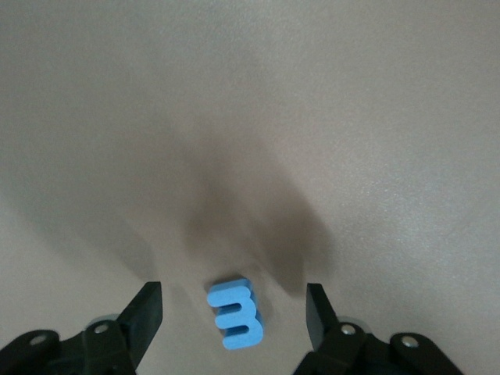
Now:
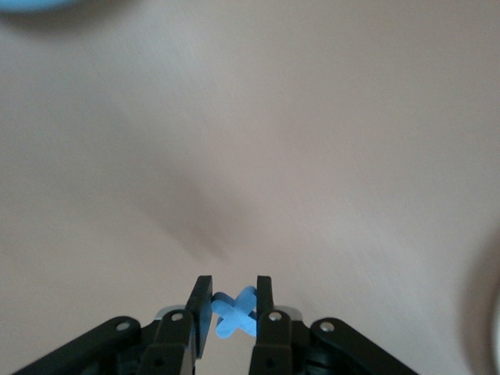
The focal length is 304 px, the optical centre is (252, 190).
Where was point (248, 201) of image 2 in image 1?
out of view
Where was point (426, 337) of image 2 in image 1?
out of view
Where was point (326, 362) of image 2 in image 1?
on the gripper
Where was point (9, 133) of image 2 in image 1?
out of view
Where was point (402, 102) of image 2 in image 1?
out of view
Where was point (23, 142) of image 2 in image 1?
out of view
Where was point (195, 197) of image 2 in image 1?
out of view
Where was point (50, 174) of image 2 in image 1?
out of view
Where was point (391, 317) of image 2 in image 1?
out of view
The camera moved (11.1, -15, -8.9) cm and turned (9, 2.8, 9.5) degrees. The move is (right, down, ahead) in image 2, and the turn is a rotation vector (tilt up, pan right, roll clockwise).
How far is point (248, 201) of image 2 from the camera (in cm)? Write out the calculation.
Match in image 1: out of view, so can't triangulate
Depth ≈ 22.6 cm
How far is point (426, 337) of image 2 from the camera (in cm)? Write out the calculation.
Match in image 1: out of view, so can't triangulate
Depth ≈ 23.2 cm
